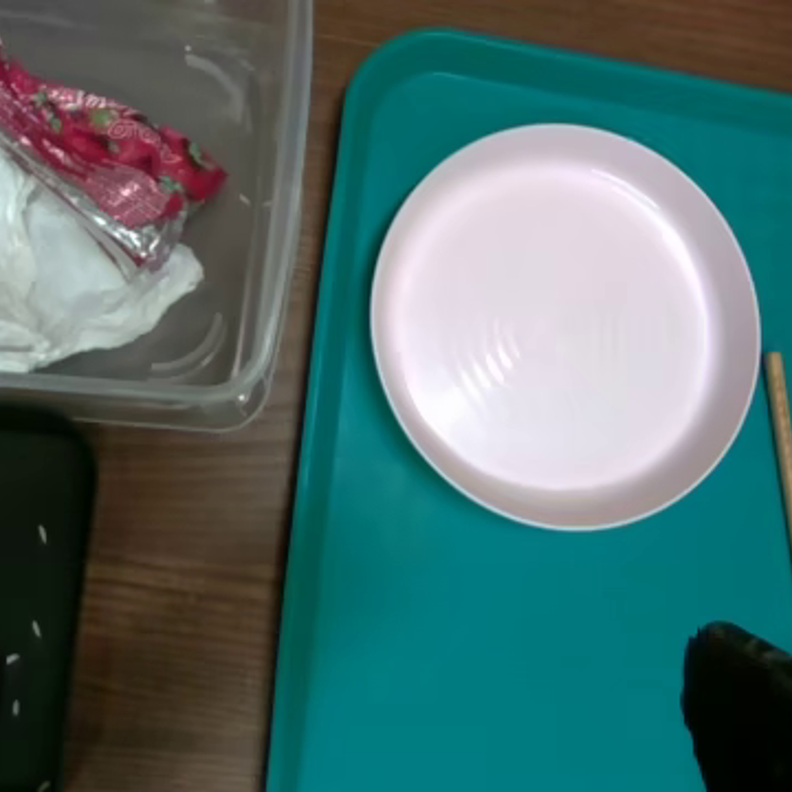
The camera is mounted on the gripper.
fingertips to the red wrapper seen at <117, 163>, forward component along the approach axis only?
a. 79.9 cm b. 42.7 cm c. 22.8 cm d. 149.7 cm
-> c.
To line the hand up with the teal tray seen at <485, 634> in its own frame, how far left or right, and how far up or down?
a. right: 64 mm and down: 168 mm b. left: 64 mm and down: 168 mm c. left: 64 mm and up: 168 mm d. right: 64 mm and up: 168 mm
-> a.
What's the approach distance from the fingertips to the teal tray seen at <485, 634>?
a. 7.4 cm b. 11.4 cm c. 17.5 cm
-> c.
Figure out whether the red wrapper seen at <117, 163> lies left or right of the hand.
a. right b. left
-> b.
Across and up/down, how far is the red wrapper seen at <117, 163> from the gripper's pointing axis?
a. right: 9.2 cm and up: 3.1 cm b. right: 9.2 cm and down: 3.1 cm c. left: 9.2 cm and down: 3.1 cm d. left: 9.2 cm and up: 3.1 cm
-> d.
